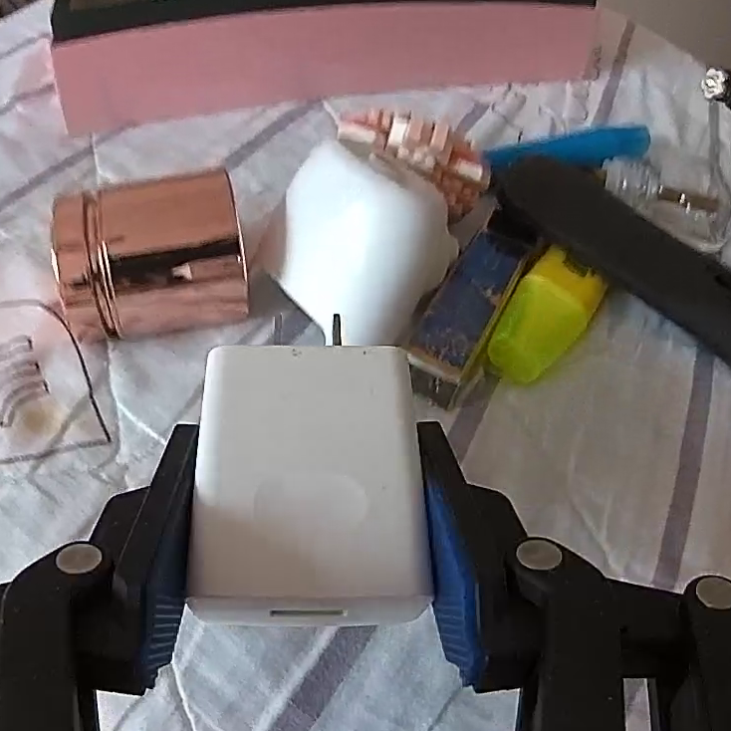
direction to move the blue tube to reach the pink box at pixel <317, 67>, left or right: left
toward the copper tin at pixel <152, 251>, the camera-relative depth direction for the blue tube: closer
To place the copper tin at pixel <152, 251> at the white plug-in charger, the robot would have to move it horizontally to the right in the image.
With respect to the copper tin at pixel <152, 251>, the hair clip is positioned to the right in the frame.
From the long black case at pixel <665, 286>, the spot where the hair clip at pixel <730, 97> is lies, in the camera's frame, 7.2 centimeters to the right, 8.3 centimeters up and 4.0 centimeters forward.
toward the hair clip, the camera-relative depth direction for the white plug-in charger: farther
